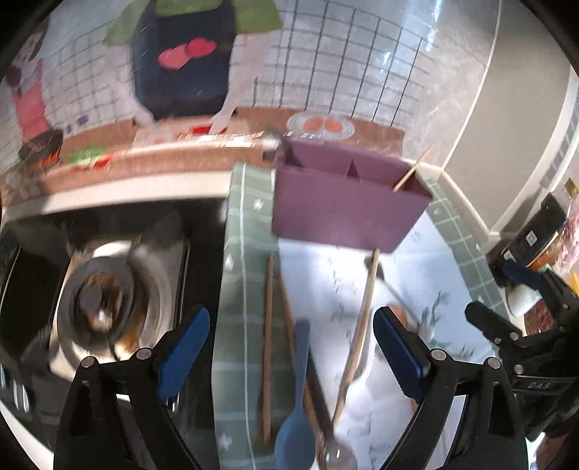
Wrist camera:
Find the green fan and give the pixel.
Not visible
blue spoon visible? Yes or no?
Yes
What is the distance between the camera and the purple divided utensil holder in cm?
23.6 cm
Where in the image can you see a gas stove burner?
(x=108, y=300)
